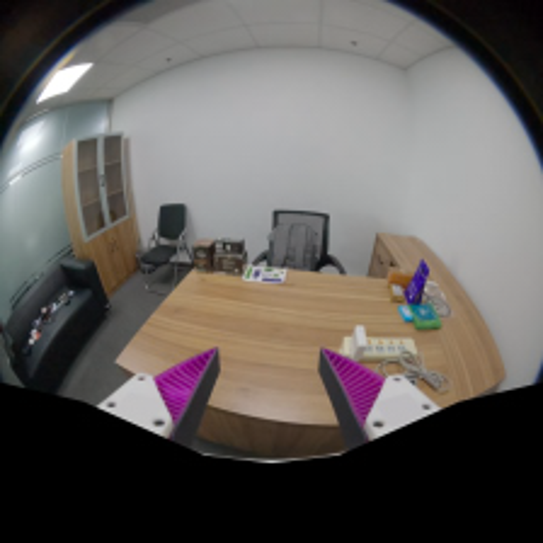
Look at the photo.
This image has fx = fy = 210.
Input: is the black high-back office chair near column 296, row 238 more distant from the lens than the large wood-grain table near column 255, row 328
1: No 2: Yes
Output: 2: Yes
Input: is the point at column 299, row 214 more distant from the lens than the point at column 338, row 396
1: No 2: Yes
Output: 2: Yes
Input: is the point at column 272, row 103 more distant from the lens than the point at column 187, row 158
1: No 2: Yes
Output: 1: No
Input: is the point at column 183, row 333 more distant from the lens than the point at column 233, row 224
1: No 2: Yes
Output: 1: No
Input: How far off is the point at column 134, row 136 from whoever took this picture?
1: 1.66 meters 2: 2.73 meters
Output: 1: 1.66 meters
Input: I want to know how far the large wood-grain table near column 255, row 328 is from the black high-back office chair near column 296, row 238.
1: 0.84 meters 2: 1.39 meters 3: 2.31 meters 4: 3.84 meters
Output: 1: 0.84 meters
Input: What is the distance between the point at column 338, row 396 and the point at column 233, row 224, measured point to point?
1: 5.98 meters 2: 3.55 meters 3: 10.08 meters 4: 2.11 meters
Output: 4: 2.11 meters
